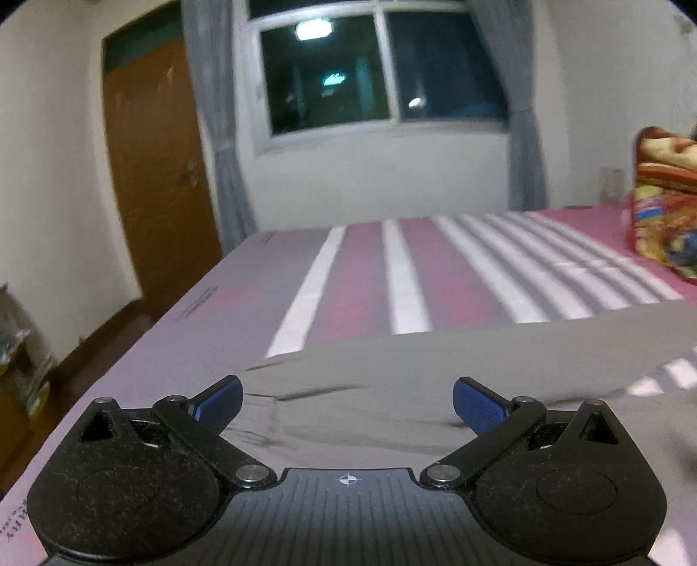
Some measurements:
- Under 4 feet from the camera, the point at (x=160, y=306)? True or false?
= False.
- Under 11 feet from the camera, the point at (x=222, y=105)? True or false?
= True.
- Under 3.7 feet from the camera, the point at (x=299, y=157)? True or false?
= False.
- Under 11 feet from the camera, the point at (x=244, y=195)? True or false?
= True.
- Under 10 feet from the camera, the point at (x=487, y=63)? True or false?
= True.
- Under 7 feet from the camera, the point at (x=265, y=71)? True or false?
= True.
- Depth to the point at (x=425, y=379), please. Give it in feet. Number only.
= 1.2
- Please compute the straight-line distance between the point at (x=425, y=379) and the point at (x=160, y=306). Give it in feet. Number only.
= 7.2
